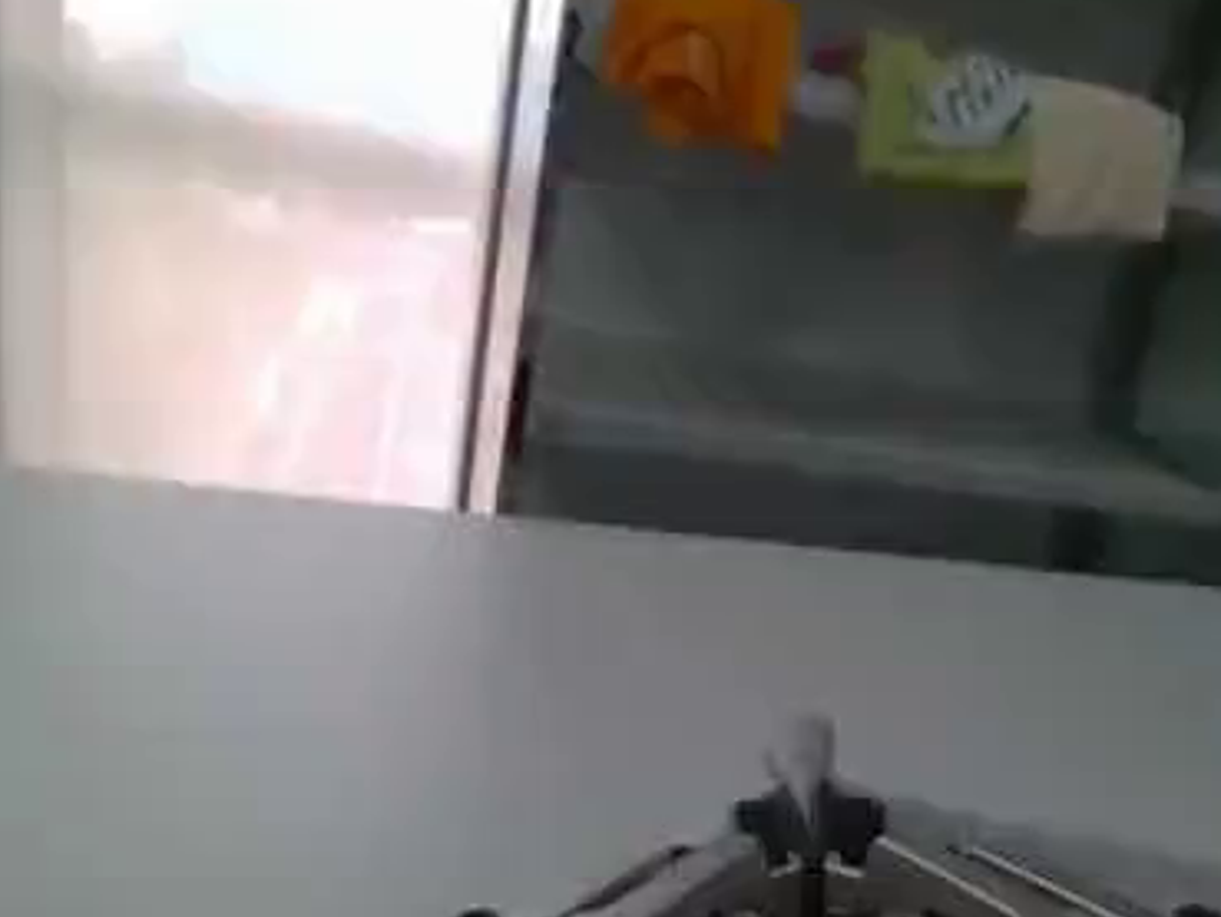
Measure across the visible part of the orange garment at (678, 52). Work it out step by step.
Actual size ≈ 17.5 cm
Edge pixels: (607, 46), (791, 64)
Size in the image = √((791 - 607)² + (64 - 46)²) = 185 px
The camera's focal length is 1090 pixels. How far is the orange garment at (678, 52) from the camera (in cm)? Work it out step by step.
Depth = focal length · actual size / size in the image = 1090 · 17.5 / 185 = 103.1 cm
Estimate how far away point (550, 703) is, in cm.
41.6
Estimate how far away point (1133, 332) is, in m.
1.616
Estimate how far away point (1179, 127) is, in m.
1.185
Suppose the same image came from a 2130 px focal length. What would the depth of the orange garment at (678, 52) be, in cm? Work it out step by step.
Depth = focal length · actual size / size in the image = 2130 · 17.5 / 185 = 201.5 cm
